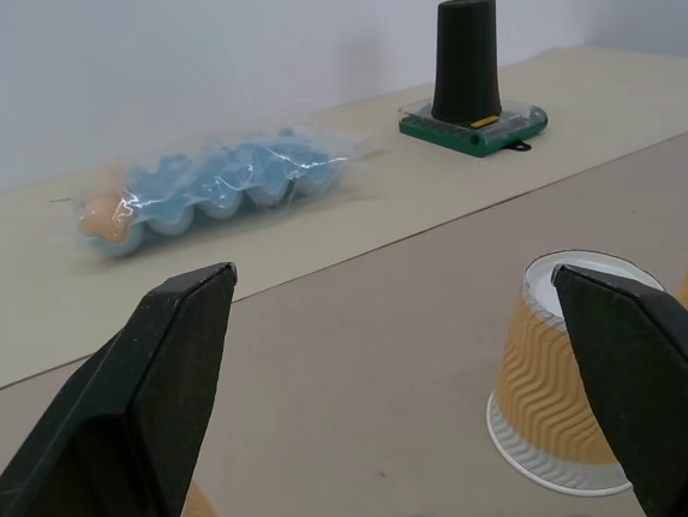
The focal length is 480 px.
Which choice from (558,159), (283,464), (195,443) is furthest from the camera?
(558,159)

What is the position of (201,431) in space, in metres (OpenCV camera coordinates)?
(-0.024, 0.029, 0.082)

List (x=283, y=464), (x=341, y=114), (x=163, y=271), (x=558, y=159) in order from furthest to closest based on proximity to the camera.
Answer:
(x=341, y=114), (x=558, y=159), (x=163, y=271), (x=283, y=464)

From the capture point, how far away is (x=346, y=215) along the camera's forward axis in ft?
1.399

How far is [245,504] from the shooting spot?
215 millimetres

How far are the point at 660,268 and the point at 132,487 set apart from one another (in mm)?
344

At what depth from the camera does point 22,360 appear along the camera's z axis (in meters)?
0.321

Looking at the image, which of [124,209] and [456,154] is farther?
[456,154]

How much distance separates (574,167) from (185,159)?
1.253ft

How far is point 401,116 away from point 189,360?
560 mm

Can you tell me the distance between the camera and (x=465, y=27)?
489mm

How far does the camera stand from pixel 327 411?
0.251 meters

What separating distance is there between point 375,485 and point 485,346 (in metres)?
0.104

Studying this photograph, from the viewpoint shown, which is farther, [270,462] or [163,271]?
[163,271]

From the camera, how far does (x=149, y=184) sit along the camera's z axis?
1.434 ft

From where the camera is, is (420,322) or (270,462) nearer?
(270,462)

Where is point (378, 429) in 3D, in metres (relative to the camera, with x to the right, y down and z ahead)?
(0.017, 0.085, 0.238)

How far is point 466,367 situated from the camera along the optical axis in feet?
0.864

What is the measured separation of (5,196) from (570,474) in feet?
2.125

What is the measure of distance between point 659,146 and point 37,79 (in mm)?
684

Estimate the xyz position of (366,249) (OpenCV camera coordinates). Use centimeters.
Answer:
(1.8, -0.7, 37.7)

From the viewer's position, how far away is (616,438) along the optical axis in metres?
0.079

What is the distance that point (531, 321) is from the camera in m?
0.185
